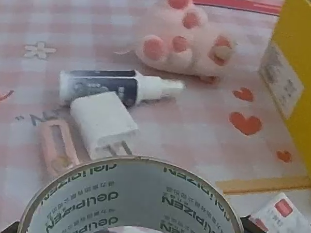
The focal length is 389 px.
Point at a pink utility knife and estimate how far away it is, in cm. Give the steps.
Position in the image: (57, 148)
Endpoints: (41, 152), (73, 141)
Size in pixels = √((73 - 41)² + (152 - 141)²) = 34 px
True size ≈ 2.7 cm
Distance from the camera = focal length · true size / size in pixels = 389 · 2.7 / 34 = 30.9 cm
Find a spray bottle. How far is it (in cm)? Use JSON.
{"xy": [112, 86], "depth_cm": 34.3}
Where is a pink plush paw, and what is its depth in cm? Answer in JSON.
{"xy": [184, 40], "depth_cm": 37.2}
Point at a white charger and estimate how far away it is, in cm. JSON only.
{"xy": [104, 122], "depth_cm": 31.3}
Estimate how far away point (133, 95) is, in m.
0.350
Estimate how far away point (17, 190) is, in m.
0.283
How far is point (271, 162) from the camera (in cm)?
34.0
